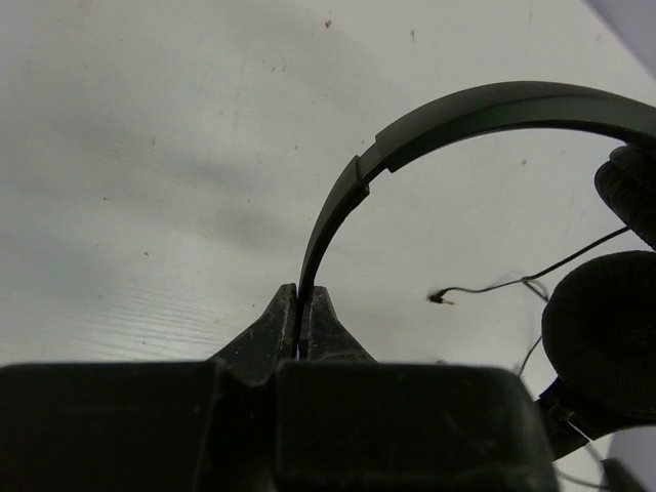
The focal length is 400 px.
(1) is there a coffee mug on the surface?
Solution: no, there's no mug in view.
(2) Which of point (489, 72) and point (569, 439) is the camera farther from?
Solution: point (489, 72)
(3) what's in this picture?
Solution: a pair of black headphones with a thin cable on a pale, speckled surface, seen from above with dark gripper fingers at the bottom.
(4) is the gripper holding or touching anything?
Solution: it looks like one end of the curved black headband is between its fingers.
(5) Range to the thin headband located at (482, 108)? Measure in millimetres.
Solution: 94 millimetres
